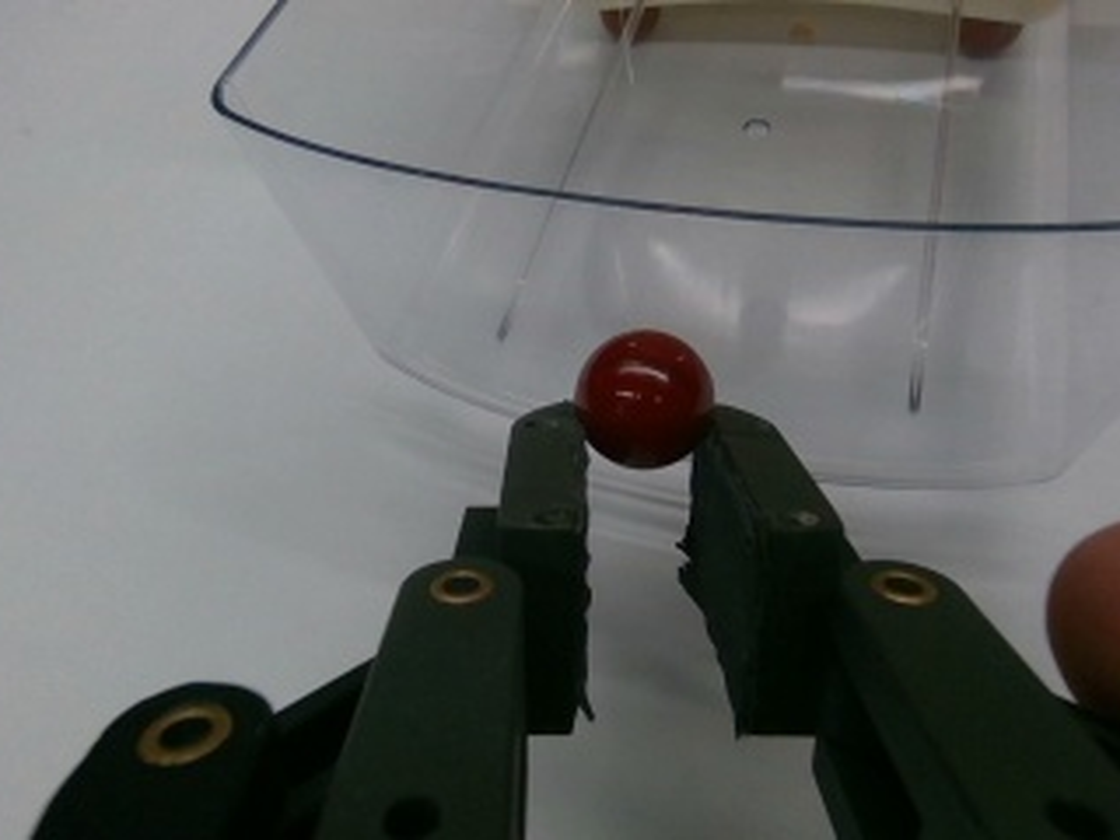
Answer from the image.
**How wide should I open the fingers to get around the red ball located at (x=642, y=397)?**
1.7cm

